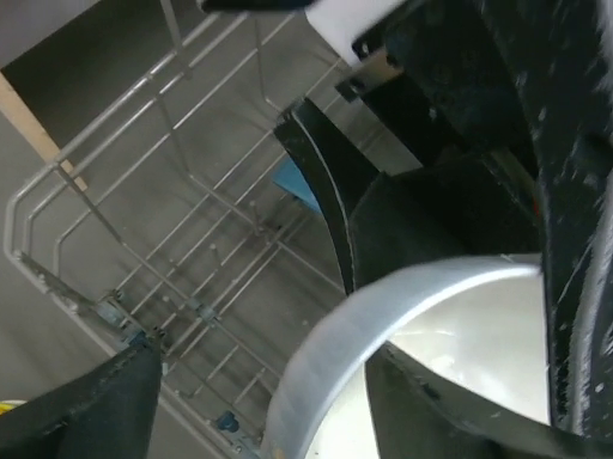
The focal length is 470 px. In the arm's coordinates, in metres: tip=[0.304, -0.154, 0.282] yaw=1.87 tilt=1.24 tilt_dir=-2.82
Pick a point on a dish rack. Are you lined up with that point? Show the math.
Dish rack: at (170, 242)
Where the gripper would land, going straight down: (286, 422)
Error right in the image ≈ -0.108 m
Error up in the image ≈ 0.166 m
Image right, in the arm's axes = (cos(yaw), sin(yaw)) = (cos(1.87), sin(1.87)) = (-0.295, 0.956)
Image up, in the arm's axes = (-sin(yaw), cos(yaw)) = (-0.956, -0.295)
Move = error right × image right + error up × image up = -0.108 × (-0.295, 0.956) + 0.166 × (-0.956, -0.295) = (-0.127, -0.152) m
New position = tip + move = (0.304, -0.154) + (-0.127, -0.152) = (0.177, -0.306) m
Distance to move = √((-0.127)² + (-0.152)²) = 0.198 m
Lined up (within 0.02 m)? 0.198 ≥ 0.02, so no
